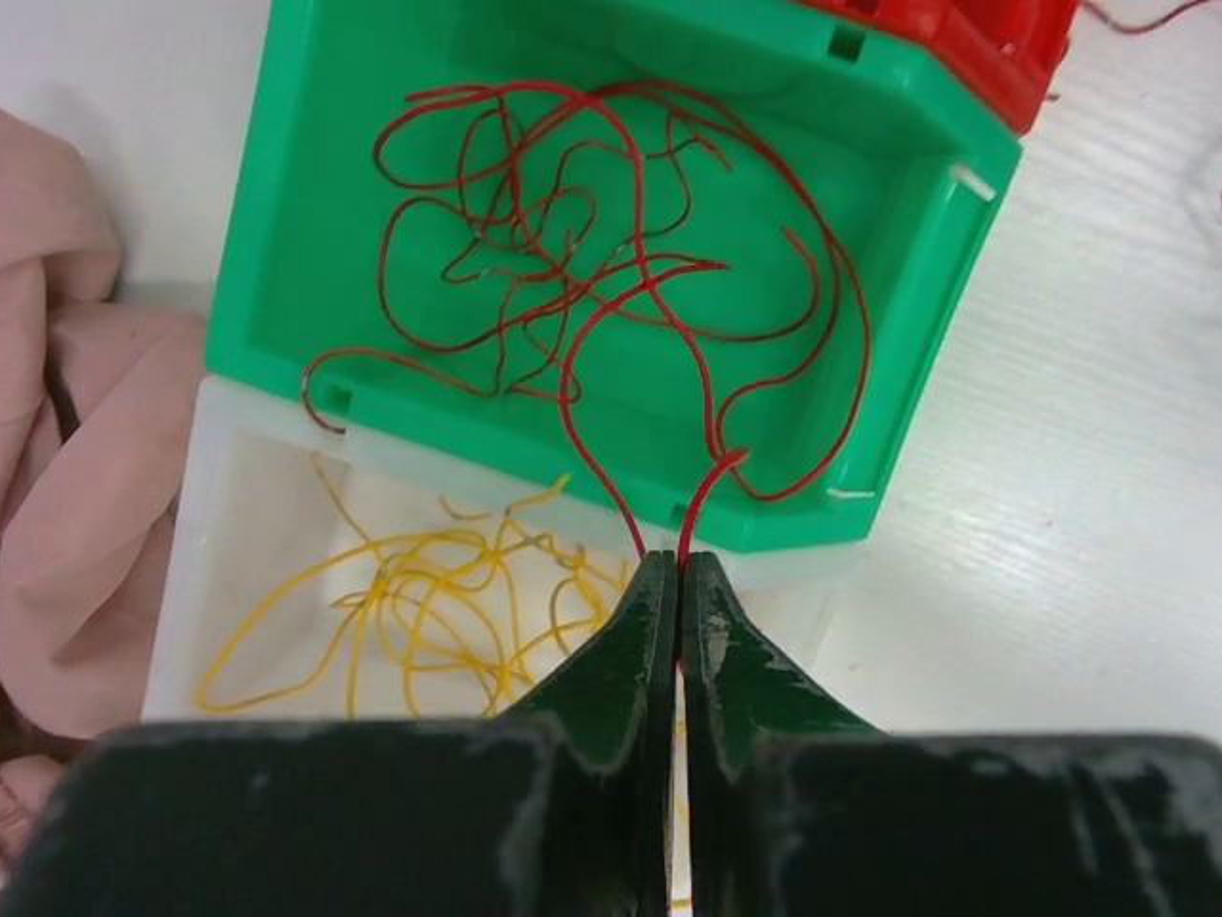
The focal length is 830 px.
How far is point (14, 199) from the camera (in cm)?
22.9
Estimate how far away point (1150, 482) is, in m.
0.273
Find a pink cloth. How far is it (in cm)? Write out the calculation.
Pixel: (20, 520)
Edges: (36, 128), (36, 725)
Apparent span = 725 - 128 = 597 px
True span: about 17.4 cm
Depth = focal length * true span / apparent span = 830 * 17.4 / 597 = 24.2 cm
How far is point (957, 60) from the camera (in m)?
0.183
